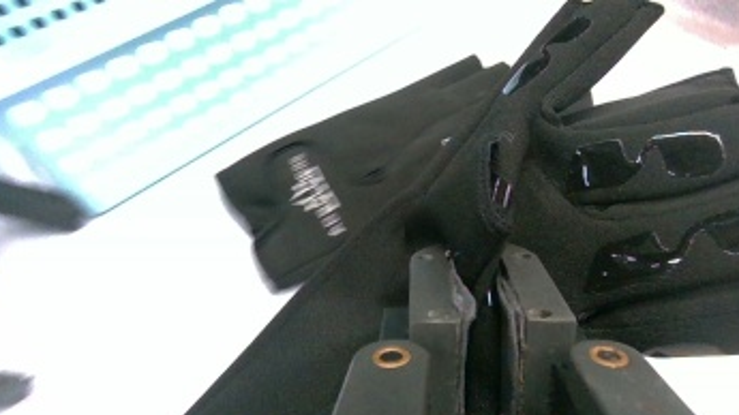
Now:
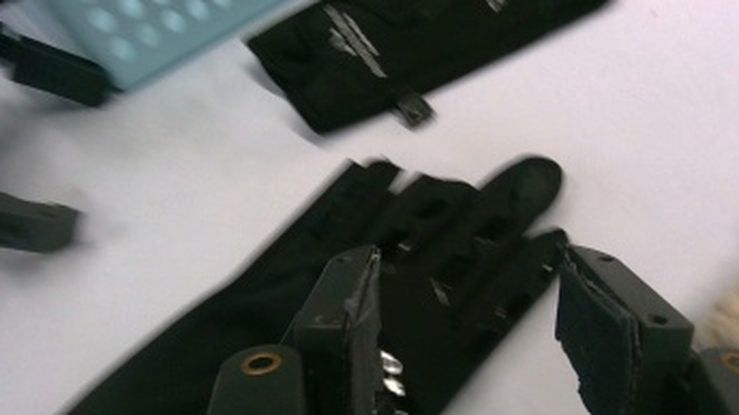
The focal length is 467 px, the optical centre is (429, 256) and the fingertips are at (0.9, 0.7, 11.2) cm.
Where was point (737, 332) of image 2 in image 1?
out of view
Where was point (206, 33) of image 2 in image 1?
[180, 158]
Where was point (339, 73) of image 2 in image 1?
[297, 230]
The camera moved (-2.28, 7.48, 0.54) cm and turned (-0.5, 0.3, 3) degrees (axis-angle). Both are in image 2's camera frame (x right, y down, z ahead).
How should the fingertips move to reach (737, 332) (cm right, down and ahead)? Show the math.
In image 1: out of view, so can't triangulate
Depth by eye: about 13.8 cm
Right of the camera = (x - centre x) * depth / focal length = (737 - 429) * 13.8 / 467 = 9.1 cm
Down from the camera = (y - centre y) * depth / focal length = (332 - 256) * 13.8 / 467 = 2.2 cm
From the fingertips = (right, down, depth) - fingertips = (9.1, 2.2, 13.8) - (0.9, 0.7, 11.2) = (8.2, 1.5, 2.6) cm
Between the fingers? no
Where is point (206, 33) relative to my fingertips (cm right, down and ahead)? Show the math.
In image 1: (180, 158)
Lens distortion: small
Without the rotation = (180, 158) rotated by (0.5, -0.3, -3) degrees = (171, 167)
Parallax in y = 167 - 33 = 134 px
Pixels from centre = 167 - 256 = -89 px
Depth = (focal length * move down - pixels from centre * move ahead) / parallax = (467 * 7.48 - (-89) * 0.54) / 134 = (3493.16 - (-48.06)) / 134 = 3541.22 / 134 = 26.4 cm
Right of the camera: about -12.7 cm
Down from the camera: about -12.8 cm
From the fingertips = (right, down, depth) - fingertips = (-12.7, -12.8, 26.4) - (0.9, 0.7, 11.2) = (-13.6, -13.5, 15.2) cm
Between the fingers? no
